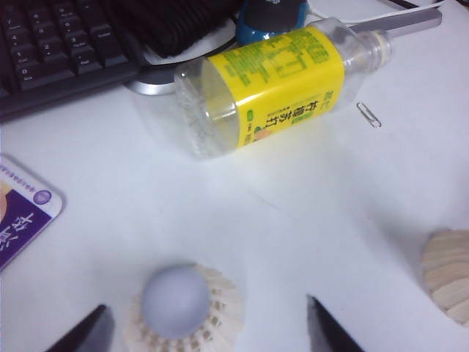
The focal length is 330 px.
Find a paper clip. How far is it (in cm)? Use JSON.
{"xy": [368, 115], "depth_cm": 27.9}
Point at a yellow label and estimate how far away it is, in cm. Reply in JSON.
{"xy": [283, 80], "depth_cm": 21.3}
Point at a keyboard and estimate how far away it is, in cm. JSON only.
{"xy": [66, 49], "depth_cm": 24.8}
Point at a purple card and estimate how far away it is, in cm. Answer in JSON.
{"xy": [30, 205], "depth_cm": 21.1}
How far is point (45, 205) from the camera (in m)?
0.212
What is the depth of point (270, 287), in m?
0.204
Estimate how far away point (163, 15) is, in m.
0.266
